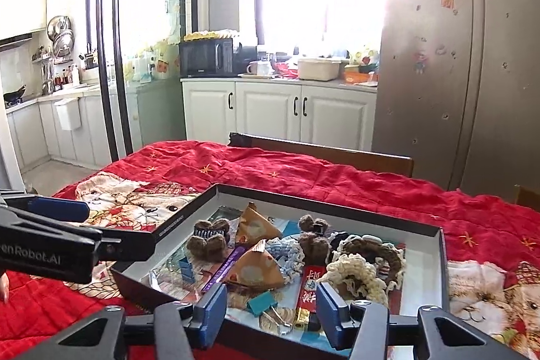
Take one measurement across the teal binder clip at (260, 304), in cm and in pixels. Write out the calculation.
True span ≈ 2.9 cm
Edge pixels: (247, 311), (274, 297)
Span in the image = √((274 - 247)² + (311 - 297)²) = 30 px
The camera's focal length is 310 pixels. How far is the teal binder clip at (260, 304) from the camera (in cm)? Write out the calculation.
Depth = focal length × true span / span in the image = 310 × 2.9 / 30 = 30.0 cm
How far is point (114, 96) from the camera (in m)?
1.709
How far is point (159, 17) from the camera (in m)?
1.834
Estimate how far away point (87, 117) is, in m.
2.345
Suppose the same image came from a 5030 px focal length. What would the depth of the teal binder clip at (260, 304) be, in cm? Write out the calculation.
Depth = focal length × true span / span in the image = 5030 × 2.9 / 30 = 486.2 cm
